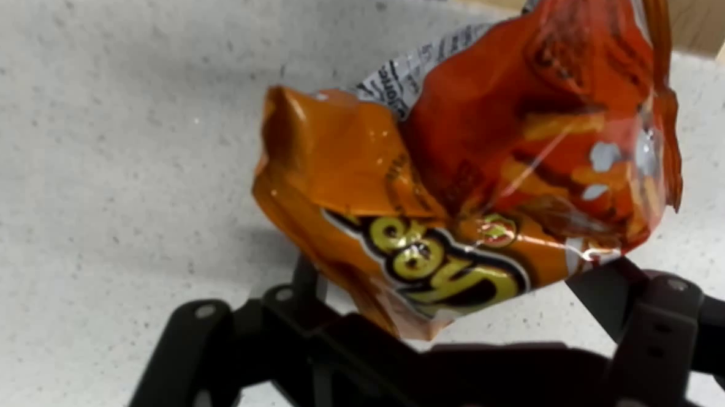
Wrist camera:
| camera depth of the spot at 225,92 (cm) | 14.1 |
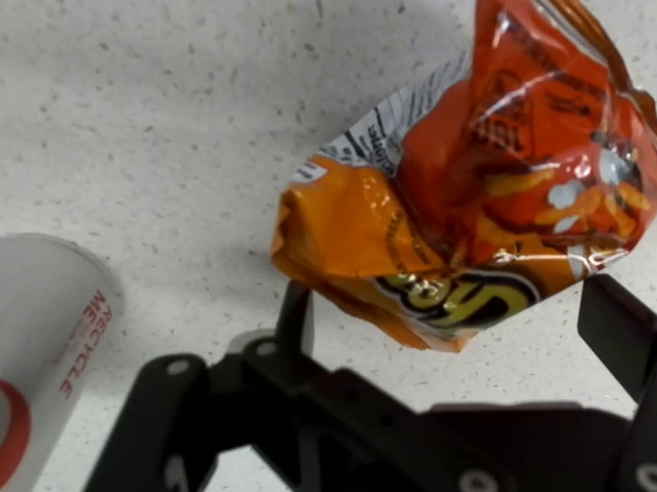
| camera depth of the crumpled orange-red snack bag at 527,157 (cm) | 10.0 |
